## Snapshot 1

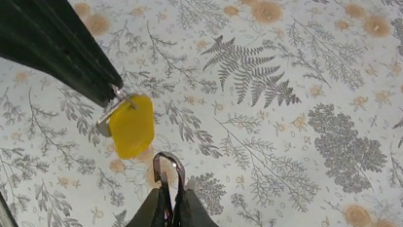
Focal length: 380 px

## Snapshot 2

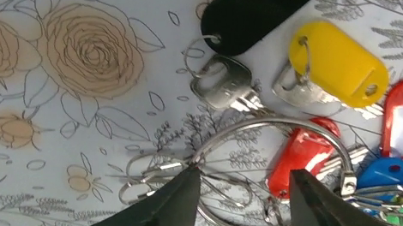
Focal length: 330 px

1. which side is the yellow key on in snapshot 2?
right
